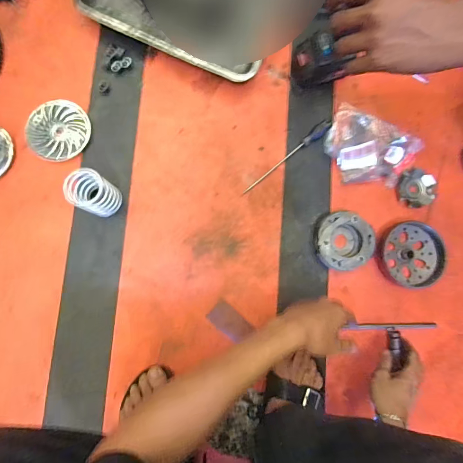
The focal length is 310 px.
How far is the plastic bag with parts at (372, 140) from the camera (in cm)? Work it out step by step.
Edge pixels: (330, 127), (411, 165)
True size ≈ 18.7 cm
Size in the image = sqrt((411 - 330)^2 + (165 - 127)^2) = 89 px
Depth = focal length * true size / size in the image = 310 * 18.7 / 89 = 65.1 cm
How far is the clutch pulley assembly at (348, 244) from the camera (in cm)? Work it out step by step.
Edge pixels: (314, 241), (376, 241)
True size ≈ 12.4 cm
Size in the image = 376 - 314 = 62 px
Depth = focal length * true size / size in the image = 310 * 12.4 / 62 = 62.0 cm
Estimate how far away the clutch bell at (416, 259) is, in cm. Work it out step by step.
Edge pixels: (377, 255), (446, 255)
True size ≈ 14.1 cm
Size in the image = 446 - 377 = 69 px
Depth = focal length * true size / size in the image = 310 * 14.1 / 69 = 63.3 cm
